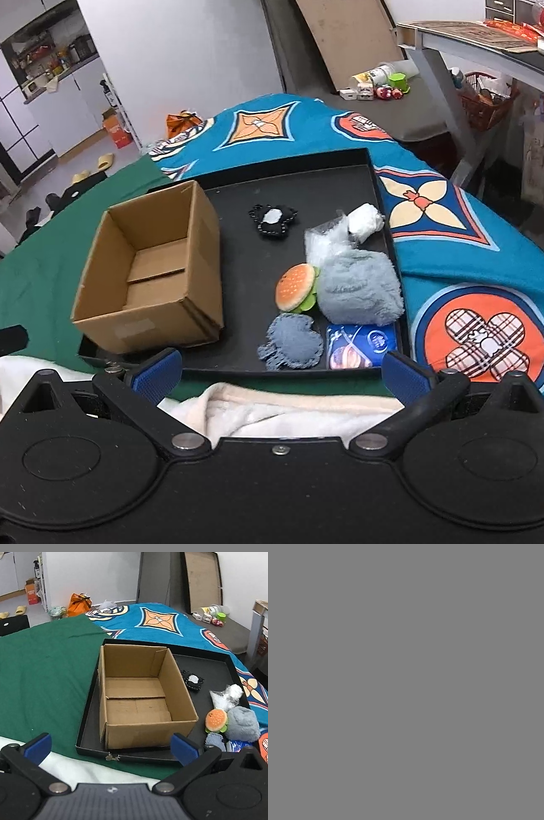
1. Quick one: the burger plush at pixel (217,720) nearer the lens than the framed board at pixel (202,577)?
yes
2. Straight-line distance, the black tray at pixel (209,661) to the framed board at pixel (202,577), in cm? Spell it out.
sixty-six centimetres
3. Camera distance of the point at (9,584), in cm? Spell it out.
one hundred seventy-nine centimetres
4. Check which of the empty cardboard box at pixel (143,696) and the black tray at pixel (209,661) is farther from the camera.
the black tray
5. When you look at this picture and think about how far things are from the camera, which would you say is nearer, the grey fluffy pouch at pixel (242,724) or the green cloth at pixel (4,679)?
the grey fluffy pouch
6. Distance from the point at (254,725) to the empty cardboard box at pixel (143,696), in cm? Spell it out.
twenty-six centimetres
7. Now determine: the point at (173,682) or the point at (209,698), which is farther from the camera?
the point at (209,698)
